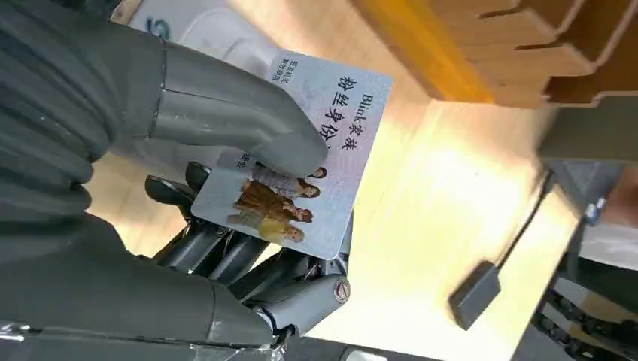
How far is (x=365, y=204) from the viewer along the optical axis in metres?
0.275

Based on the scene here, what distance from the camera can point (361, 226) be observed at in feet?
0.913

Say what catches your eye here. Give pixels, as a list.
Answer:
- printed card (343, 174)
